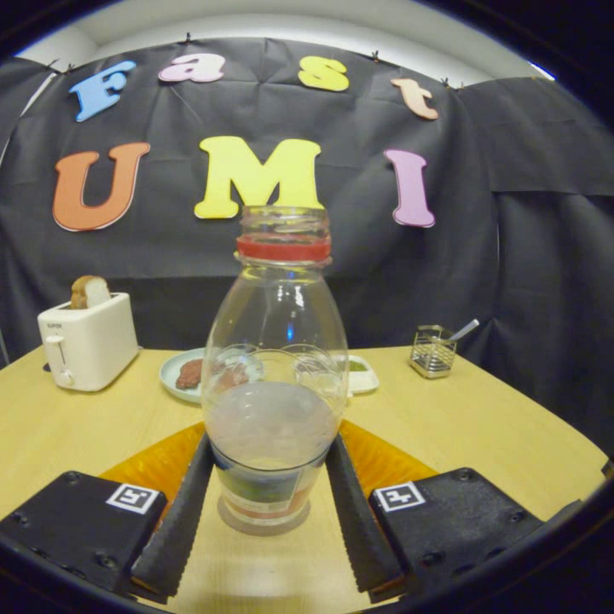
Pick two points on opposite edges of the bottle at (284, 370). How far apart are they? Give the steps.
Real size ≈ 5.4 cm
Edges: (203, 366), (347, 374)
Size in the image = √((347 − 203)² + (374 − 366)²) = 144 px
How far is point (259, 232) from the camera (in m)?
0.087
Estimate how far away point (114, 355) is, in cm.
47.2
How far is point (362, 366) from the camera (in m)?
0.537
